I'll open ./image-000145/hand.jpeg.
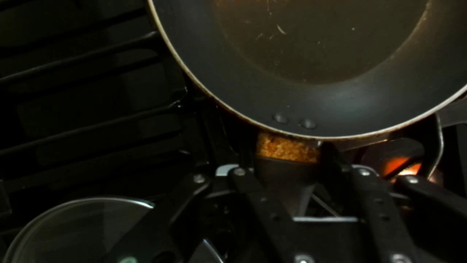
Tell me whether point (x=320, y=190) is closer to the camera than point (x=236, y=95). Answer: No.
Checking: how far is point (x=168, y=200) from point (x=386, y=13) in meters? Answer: 0.172 metres
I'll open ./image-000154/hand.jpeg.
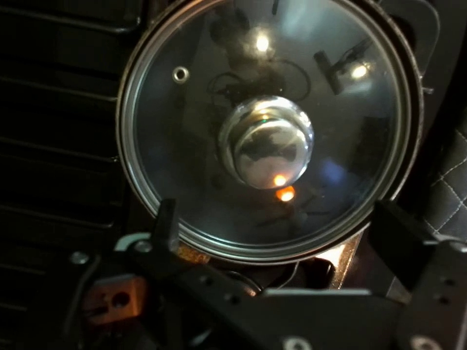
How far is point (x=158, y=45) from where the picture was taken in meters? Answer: Estimated at 0.218 metres.
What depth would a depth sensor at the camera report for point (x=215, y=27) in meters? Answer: It's 0.217 metres away.
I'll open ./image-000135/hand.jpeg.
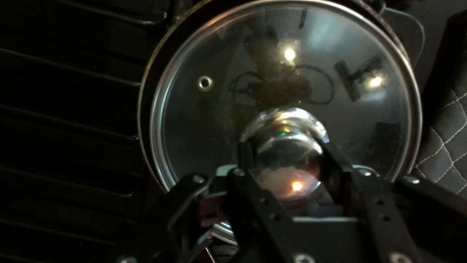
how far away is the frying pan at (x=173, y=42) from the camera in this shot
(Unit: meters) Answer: The frying pan at (x=173, y=42) sits about 0.175 metres away.
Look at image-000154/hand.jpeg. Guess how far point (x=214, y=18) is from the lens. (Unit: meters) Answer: The depth is 0.215 metres.
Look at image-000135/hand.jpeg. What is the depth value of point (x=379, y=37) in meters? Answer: The depth is 0.170 metres.
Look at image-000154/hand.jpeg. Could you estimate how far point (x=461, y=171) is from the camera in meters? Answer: That's 0.325 metres.
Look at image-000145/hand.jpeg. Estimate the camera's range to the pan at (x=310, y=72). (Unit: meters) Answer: Looks like 0.180 metres.
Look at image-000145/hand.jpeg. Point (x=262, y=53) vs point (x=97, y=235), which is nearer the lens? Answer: Point (x=262, y=53) is closer to the camera.
